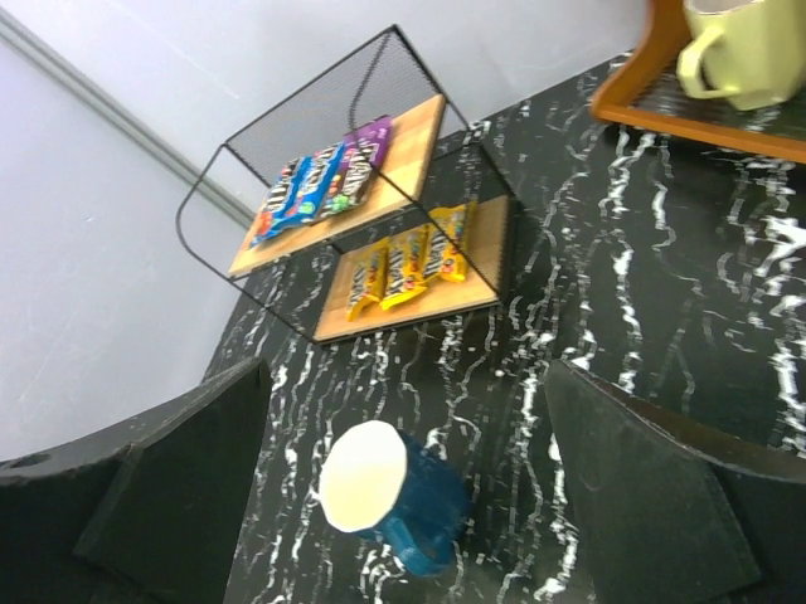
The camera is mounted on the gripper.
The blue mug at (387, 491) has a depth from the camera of 34.4 cm.
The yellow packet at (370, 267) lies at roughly 65.4 cm from the camera.
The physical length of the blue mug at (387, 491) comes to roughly 12.2 cm.
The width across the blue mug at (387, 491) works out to 7.5 cm.
